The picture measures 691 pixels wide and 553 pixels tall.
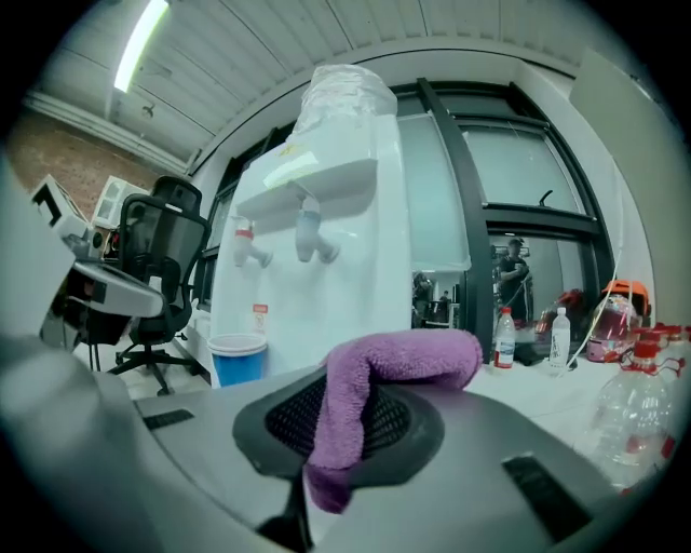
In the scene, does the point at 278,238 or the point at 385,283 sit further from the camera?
the point at 278,238

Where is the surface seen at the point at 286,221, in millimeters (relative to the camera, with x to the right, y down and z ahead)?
(-86, -88, 222)

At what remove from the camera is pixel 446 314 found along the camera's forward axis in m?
0.534

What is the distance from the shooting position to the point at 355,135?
15.8 cm

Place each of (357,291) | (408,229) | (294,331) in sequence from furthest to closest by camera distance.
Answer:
(294,331) > (357,291) > (408,229)

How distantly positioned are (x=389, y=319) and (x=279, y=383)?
8.7 centimetres

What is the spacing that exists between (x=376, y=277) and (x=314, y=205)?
8.8 cm

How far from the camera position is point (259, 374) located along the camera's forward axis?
168 millimetres

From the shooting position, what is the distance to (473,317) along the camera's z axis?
579 mm

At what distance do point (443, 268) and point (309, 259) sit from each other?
2.416 feet

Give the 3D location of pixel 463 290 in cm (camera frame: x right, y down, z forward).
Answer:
(53.7, 3.6, 64.9)

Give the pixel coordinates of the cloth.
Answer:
(348, 387)

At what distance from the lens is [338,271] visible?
0.176 metres

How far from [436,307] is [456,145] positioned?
922 millimetres

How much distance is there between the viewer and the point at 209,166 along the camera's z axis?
153.2 cm

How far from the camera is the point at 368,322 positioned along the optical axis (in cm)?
15.0

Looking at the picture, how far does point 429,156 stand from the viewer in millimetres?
791

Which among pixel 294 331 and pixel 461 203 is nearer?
pixel 294 331
